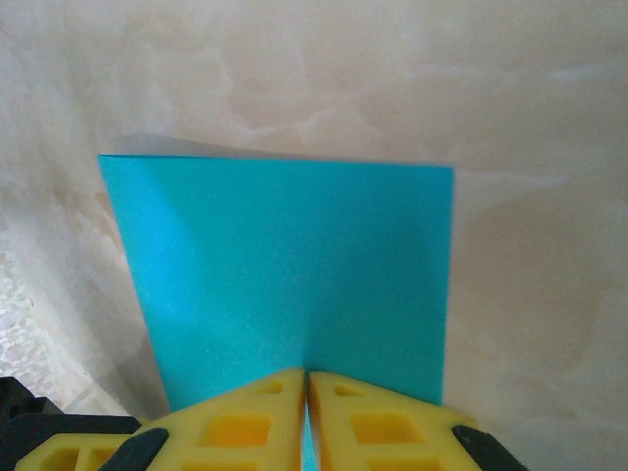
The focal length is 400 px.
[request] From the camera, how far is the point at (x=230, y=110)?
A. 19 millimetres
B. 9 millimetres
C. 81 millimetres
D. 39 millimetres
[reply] C
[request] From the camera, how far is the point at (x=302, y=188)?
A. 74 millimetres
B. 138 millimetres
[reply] A
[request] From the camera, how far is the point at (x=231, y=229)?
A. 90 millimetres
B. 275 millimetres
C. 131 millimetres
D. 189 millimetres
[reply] A
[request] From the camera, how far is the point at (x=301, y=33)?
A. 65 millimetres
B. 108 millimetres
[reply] A
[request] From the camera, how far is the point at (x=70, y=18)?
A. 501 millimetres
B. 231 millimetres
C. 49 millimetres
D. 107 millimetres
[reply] D
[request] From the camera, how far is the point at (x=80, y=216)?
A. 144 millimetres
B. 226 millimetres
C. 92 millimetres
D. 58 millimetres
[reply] A
